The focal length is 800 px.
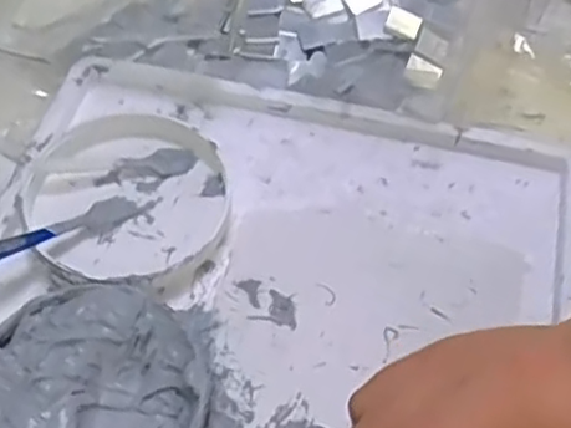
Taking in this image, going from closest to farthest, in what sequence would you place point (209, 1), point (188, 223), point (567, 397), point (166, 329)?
point (567, 397)
point (166, 329)
point (188, 223)
point (209, 1)

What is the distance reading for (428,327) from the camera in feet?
1.18

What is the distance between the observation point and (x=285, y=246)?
378 millimetres

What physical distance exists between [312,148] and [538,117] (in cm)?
13.4

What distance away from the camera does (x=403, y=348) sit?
355mm

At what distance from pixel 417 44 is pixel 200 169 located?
0.492 ft

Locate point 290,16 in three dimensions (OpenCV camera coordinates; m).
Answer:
(0.003, -0.120, 0.483)

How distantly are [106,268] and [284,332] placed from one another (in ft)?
0.29

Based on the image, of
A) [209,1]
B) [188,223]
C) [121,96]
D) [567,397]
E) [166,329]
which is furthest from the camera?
[209,1]

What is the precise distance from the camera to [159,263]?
37.2cm

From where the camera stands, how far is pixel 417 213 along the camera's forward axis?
1.290ft

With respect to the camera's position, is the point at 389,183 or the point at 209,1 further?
the point at 209,1

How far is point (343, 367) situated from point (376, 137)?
13.1 centimetres

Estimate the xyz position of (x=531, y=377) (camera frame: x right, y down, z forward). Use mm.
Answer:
(69, 46, 224)

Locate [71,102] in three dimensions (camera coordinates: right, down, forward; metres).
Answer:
(-0.114, -0.059, 0.422)

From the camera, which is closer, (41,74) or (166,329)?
(166,329)

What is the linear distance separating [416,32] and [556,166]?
11.4cm

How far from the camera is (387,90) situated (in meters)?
0.43

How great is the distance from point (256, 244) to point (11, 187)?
0.12 metres

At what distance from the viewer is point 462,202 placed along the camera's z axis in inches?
15.68

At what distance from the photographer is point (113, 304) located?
13.57 inches

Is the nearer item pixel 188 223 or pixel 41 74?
pixel 188 223

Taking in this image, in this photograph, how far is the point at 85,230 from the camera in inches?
14.85
